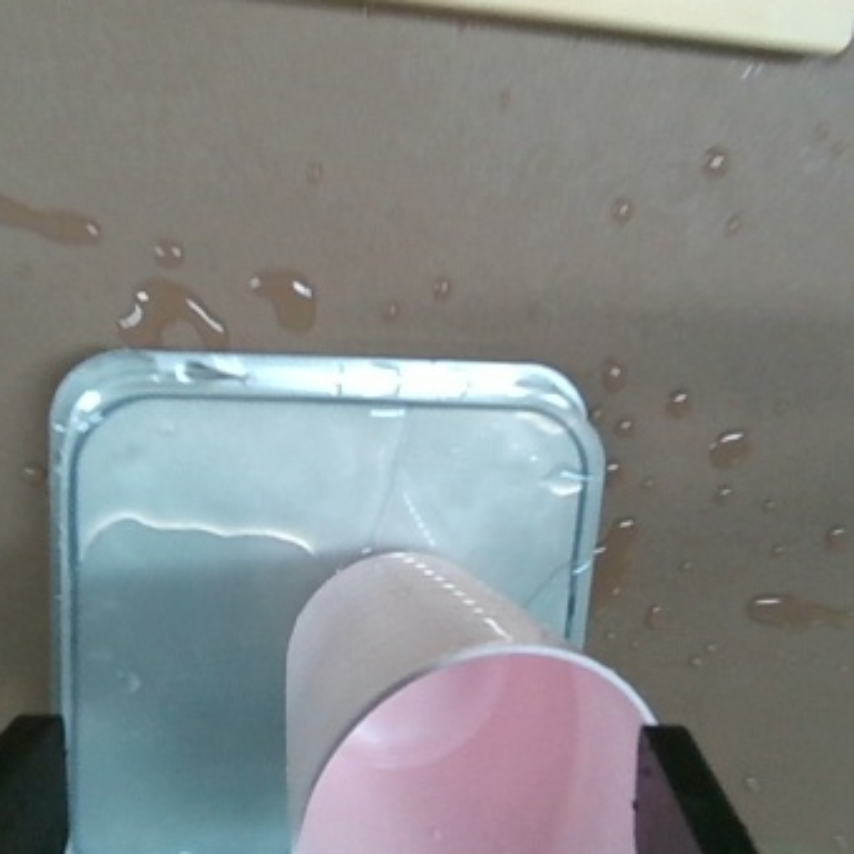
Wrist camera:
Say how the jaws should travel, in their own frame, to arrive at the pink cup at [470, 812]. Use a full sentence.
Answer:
In the tool frame, the offset from the fingertips to the pink cup at [470, 812] is 0.024 meters to the right, 0.039 meters down and 0.064 meters forward.
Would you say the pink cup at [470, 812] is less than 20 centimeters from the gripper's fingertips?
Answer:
yes
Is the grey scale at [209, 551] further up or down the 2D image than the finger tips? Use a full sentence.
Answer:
In the 2D image, the grey scale at [209, 551] appears further up.
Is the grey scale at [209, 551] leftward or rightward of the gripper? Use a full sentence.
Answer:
In this image, the grey scale at [209, 551] sits on the gripper's left.
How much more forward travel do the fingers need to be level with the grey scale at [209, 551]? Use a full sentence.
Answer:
The axial distance from the jaws to the grey scale at [209, 551] is 0.084 meters.
